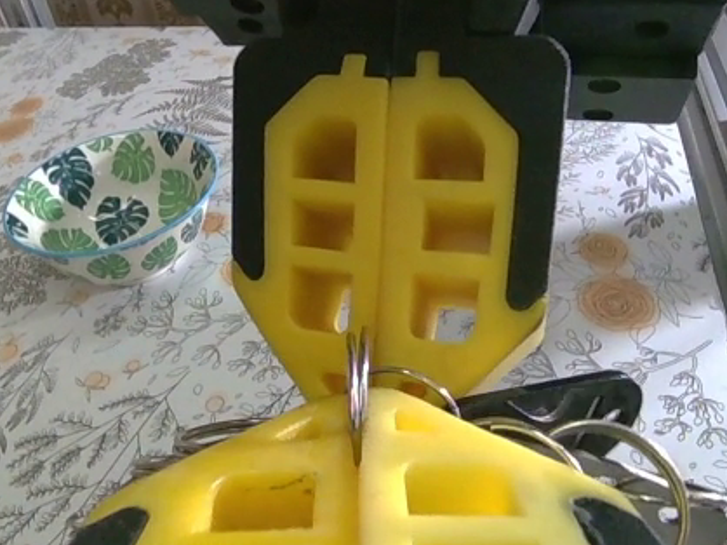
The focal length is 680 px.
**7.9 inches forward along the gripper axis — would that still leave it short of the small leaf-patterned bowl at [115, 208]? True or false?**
True

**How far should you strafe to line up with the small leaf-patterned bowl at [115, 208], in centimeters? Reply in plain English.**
To line the gripper up with the small leaf-patterned bowl at [115, 208], it needs to move 15.3 centimeters to the left.

